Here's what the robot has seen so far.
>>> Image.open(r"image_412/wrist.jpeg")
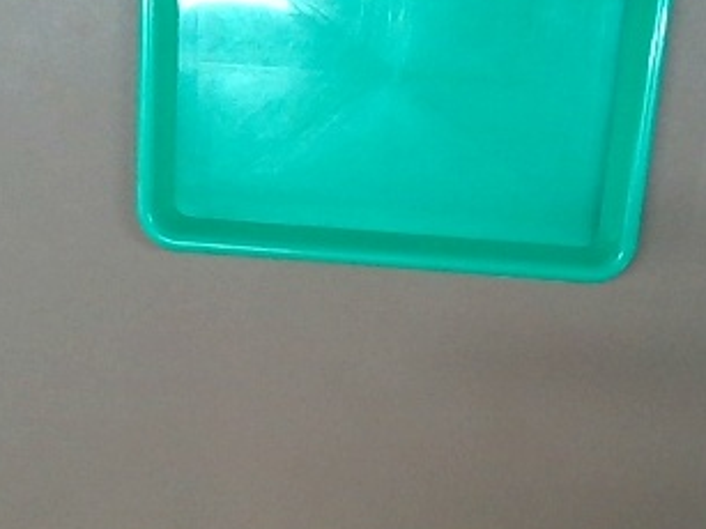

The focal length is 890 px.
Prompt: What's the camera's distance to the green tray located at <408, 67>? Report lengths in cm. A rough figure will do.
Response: 60 centimeters.

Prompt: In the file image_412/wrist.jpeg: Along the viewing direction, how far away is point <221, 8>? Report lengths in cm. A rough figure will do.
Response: 60 centimeters.

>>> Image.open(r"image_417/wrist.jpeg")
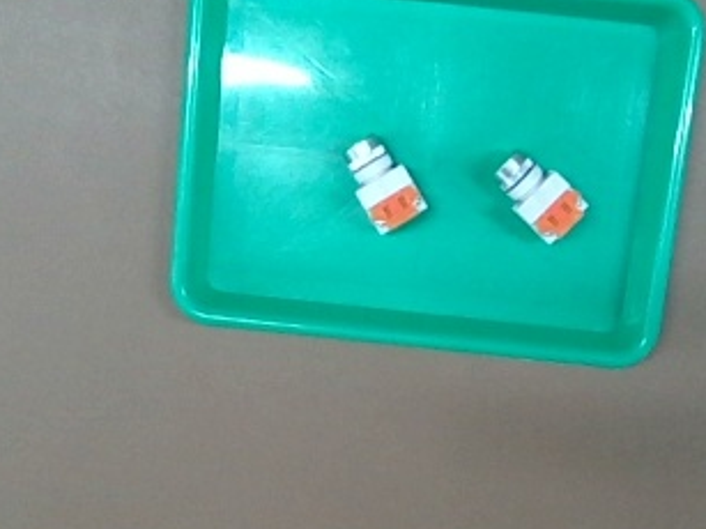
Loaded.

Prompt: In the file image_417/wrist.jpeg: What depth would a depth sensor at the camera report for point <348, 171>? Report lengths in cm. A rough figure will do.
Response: 63 centimeters.

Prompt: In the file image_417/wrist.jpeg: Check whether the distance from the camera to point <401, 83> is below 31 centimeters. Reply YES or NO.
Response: NO.

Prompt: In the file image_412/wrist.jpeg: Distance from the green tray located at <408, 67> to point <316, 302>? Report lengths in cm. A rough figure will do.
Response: 17 centimeters.

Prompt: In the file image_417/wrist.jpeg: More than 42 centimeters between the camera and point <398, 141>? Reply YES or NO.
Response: YES.

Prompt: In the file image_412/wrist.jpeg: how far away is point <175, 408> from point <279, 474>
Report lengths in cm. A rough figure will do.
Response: 9 centimeters.

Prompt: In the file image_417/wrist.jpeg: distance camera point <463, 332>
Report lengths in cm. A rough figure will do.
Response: 62 centimeters.

